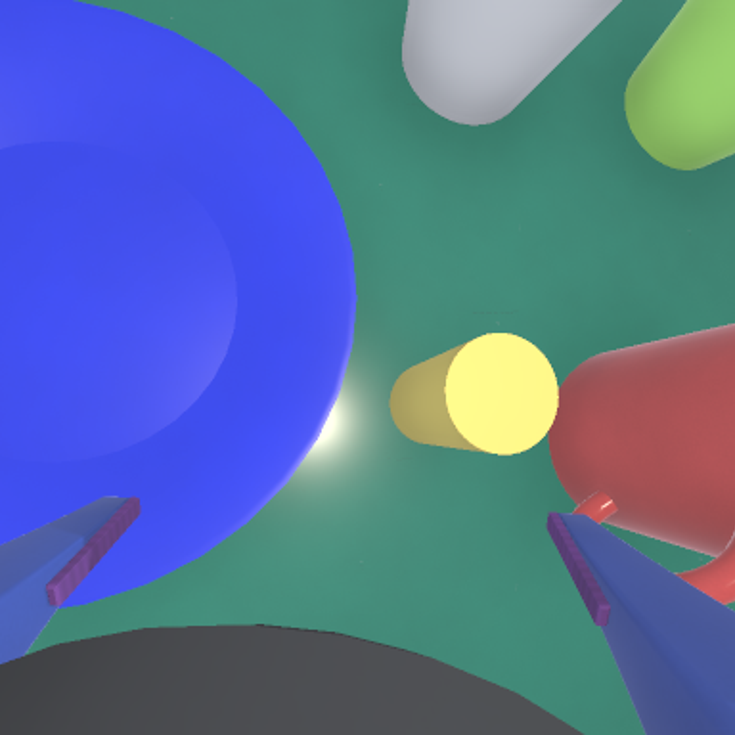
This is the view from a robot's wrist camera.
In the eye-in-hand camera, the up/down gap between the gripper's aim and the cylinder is 2.2 cm up.
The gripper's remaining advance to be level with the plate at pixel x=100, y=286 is 7.8 cm.
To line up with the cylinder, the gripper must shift right.
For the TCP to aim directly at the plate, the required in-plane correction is 10.0 cm to the left and 4.6 cm up.
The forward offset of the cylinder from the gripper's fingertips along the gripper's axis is 2.5 cm.
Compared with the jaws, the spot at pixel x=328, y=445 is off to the left.
